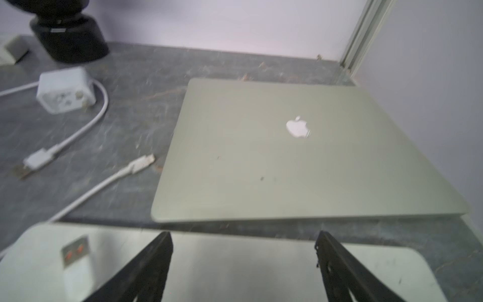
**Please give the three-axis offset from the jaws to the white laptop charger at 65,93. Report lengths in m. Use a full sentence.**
Along the gripper's own axes, the white laptop charger at 65,93 is offset from the fingertips by 0.221 meters left, 0.049 meters up and 0.151 meters forward.

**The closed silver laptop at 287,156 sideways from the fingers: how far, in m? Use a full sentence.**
Relative to the jaws, the side-to-side position of the closed silver laptop at 287,156 is 0.048 meters right.

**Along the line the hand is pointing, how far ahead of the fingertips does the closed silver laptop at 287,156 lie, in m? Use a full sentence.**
Only counting the approach direction, the closed silver laptop at 287,156 is forward of the fingertip plane by 0.095 meters.

